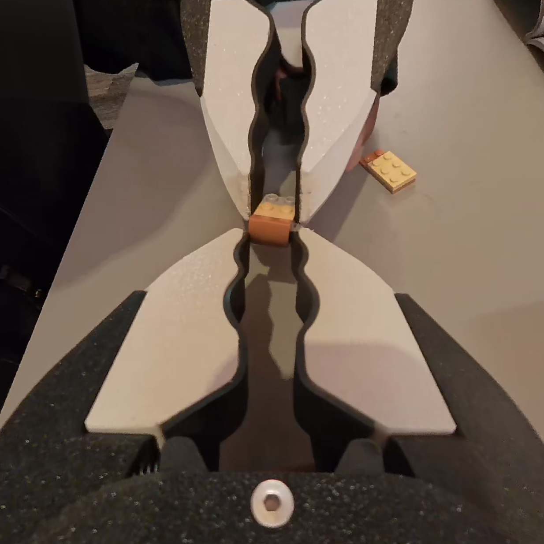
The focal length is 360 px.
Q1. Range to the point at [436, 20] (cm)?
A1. 26.8 cm

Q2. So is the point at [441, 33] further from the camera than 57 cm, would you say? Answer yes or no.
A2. no

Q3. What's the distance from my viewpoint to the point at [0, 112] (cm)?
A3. 21.1 cm

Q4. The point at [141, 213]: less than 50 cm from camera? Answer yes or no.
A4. yes

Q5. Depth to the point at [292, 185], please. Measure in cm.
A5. 22.1 cm

